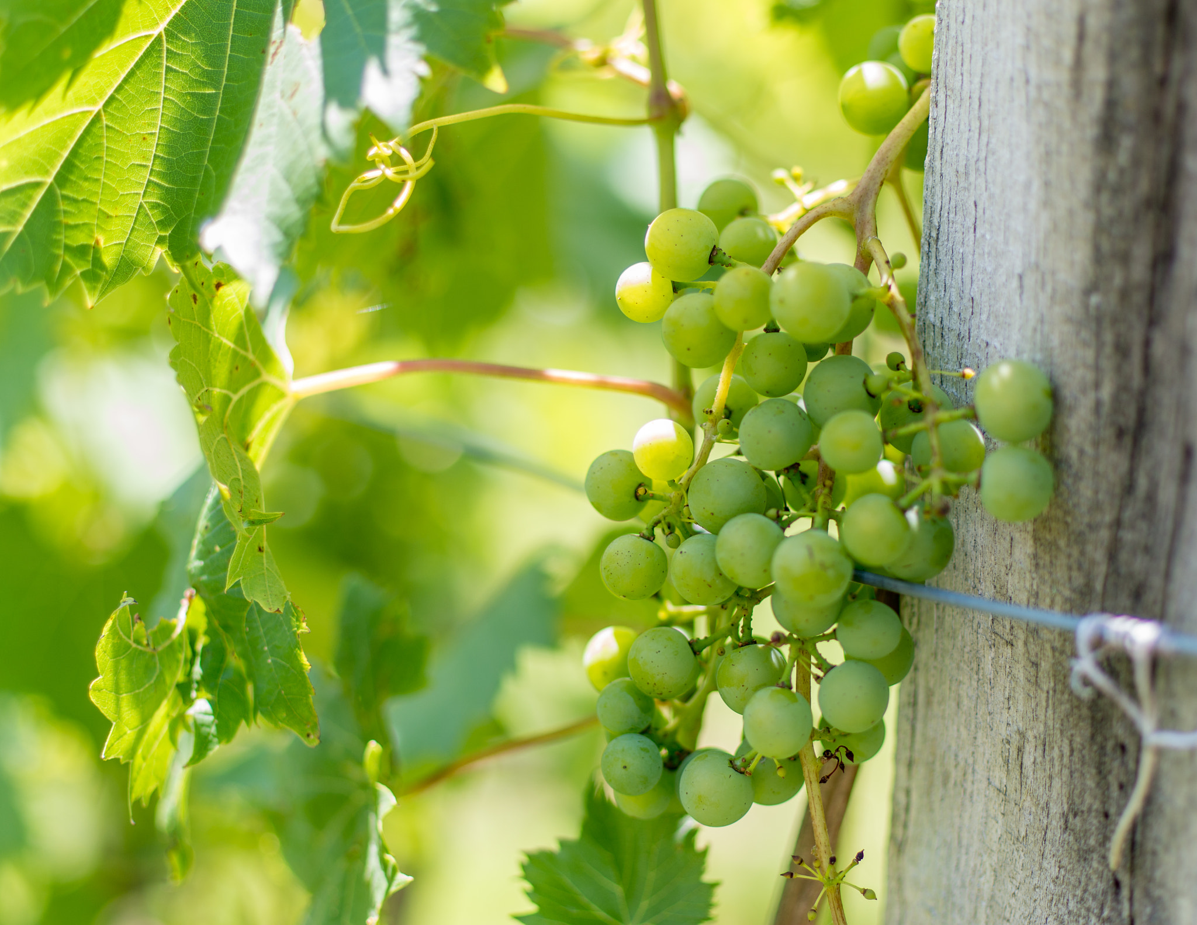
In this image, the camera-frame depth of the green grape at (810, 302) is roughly 19.6 cm.
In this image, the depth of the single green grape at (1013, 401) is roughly 18.6 cm.
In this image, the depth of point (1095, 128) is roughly 18.0 cm.
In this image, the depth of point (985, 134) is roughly 20.2 cm.
